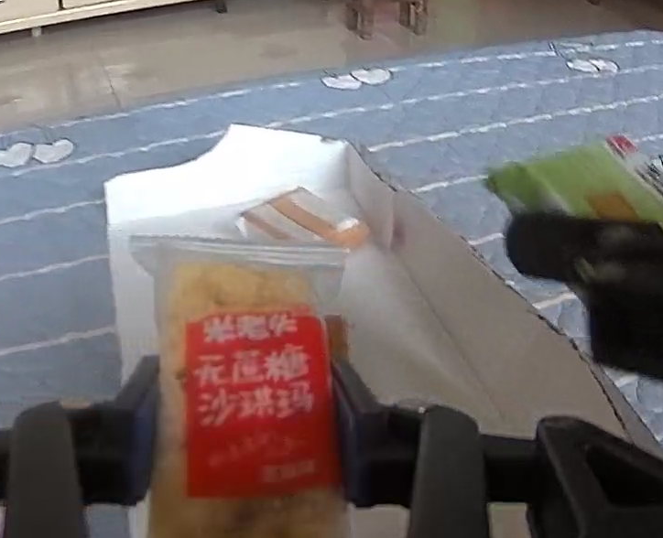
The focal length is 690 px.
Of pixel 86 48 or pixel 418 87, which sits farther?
pixel 86 48

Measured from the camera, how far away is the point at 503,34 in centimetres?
238.5

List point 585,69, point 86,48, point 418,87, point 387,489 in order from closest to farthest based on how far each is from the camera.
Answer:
point 387,489
point 418,87
point 585,69
point 86,48

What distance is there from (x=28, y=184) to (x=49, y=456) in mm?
436

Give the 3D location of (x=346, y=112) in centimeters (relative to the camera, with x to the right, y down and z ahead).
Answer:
(1.4, -13.3, 57.1)

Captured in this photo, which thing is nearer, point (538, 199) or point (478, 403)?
point (538, 199)

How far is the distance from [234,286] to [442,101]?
19.75 inches

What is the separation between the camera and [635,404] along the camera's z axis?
30.9 centimetres

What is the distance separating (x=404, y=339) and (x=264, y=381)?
232mm

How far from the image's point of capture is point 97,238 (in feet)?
1.355

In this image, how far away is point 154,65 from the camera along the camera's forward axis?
6.921 ft

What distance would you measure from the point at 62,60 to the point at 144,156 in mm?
1944

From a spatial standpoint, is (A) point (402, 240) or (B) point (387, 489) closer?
(B) point (387, 489)

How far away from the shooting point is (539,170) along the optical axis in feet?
0.571

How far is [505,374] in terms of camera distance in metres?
0.303

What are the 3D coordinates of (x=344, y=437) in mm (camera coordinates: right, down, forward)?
(3, 28, 112)

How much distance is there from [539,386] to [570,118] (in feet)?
1.222

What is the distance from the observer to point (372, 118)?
0.561 metres

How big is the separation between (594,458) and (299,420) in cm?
4.9

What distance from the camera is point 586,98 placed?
0.614 metres

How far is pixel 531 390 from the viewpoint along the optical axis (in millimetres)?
283

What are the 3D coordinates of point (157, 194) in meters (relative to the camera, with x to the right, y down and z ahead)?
(-0.111, -0.047, 0.426)

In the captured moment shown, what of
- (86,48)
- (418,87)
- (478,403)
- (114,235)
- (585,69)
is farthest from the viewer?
(86,48)
